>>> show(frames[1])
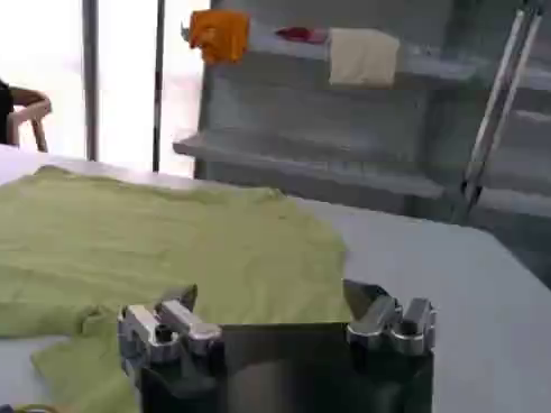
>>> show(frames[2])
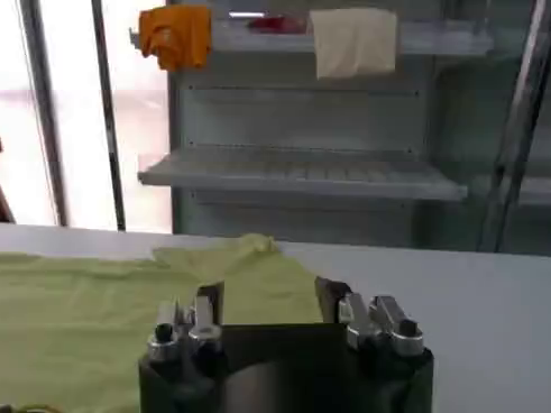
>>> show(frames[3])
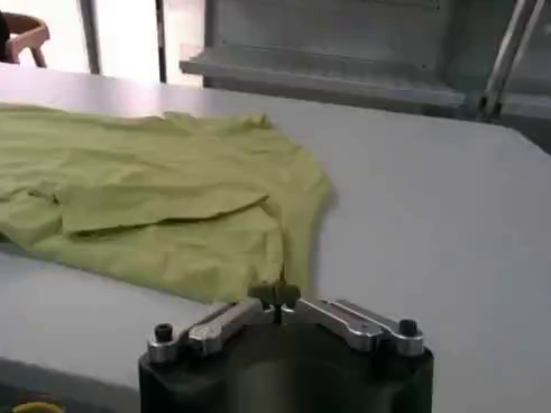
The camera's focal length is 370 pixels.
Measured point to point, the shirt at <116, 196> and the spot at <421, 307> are 0.25 meters apart.
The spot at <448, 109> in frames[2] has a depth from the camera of 1.16 meters.
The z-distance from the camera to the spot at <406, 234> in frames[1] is 0.61 meters.
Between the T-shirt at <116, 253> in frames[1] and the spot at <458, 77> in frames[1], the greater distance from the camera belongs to the spot at <458, 77> in frames[1].
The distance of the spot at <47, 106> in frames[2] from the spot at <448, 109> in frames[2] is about 1.63 meters.
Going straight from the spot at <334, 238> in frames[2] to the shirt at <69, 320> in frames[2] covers 1.16 meters.
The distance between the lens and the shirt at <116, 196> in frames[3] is 0.31 meters.
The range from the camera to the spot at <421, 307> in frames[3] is 0.25 meters.
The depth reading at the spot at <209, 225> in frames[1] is 0.53 meters.
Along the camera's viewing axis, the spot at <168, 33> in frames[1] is 1.68 meters out.
